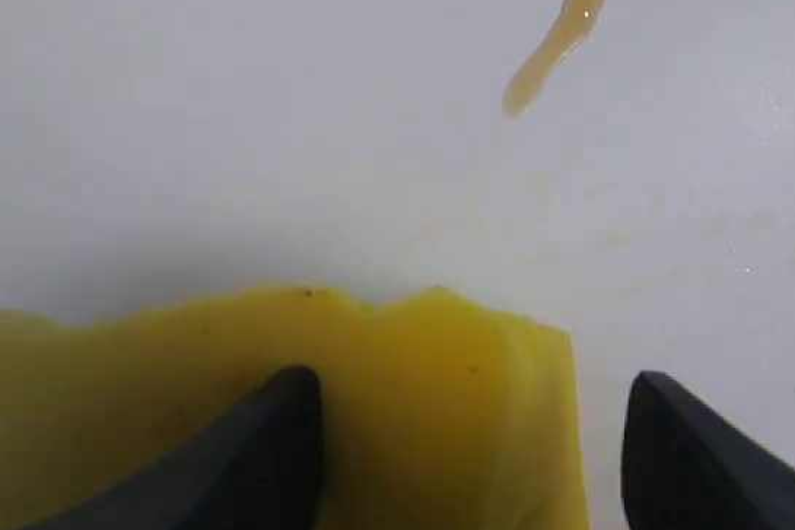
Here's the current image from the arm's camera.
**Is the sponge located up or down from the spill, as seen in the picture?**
down

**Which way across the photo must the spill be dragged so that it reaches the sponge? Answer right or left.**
left

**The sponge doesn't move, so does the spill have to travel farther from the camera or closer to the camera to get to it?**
closer

